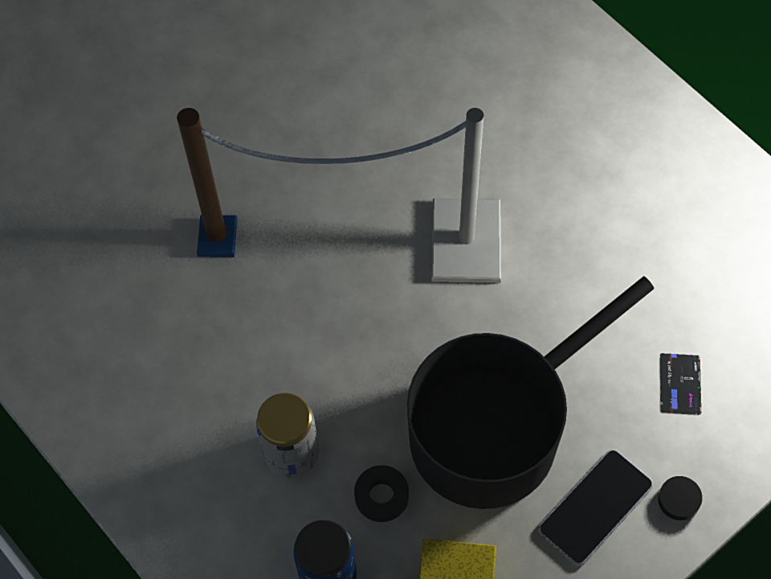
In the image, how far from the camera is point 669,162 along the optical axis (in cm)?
216.5

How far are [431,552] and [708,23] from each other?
166.9cm

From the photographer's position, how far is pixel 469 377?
2.018m

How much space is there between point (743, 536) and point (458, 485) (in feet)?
3.234

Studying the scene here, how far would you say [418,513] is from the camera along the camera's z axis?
194.1 centimetres

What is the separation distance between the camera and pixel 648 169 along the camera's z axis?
2.160 metres

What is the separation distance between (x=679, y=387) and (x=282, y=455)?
1.779ft

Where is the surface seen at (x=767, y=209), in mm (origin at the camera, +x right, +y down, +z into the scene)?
(540, -113, 2128)

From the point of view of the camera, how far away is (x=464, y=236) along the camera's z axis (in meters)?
2.074

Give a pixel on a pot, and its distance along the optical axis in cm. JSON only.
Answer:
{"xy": [495, 411], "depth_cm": 199.7}

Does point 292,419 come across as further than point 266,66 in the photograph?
No

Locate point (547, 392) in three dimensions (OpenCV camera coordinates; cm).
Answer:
(21.1, 13.5, 196.3)

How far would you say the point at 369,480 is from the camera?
6.369 ft

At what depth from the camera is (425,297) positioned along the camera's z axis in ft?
6.810

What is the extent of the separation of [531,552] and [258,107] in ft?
2.525

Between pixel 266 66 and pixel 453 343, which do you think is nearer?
pixel 453 343

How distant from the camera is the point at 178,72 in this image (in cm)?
224.6

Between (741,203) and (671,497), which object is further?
(741,203)
